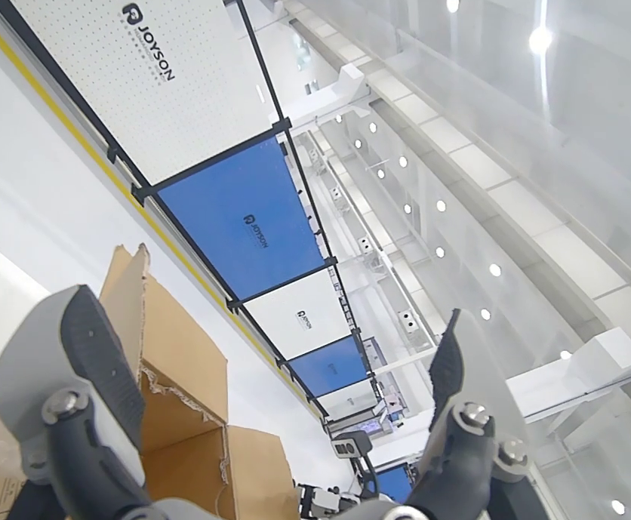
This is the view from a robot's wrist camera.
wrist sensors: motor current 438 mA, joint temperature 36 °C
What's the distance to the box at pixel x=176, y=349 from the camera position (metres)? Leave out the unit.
0.47
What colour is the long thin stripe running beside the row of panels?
Yellow
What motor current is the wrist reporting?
The wrist motor current is 438 mA.
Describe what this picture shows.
A tilted view of a bright white indoor space shows grey and black gripper fingers in front of an open cardboard box, with a row of blue and white JOYSON panels behind it.
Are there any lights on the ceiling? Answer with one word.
Yes
